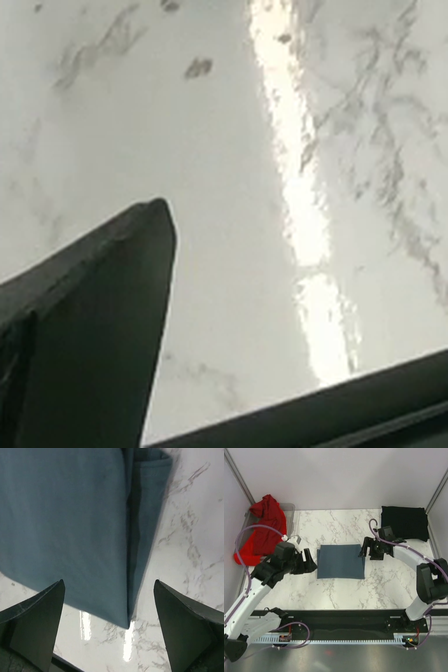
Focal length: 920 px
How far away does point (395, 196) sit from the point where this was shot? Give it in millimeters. 369
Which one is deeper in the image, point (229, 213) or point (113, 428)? point (229, 213)
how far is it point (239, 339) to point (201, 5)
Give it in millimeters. 130
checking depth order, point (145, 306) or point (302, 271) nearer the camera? point (145, 306)
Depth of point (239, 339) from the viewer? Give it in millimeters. 369
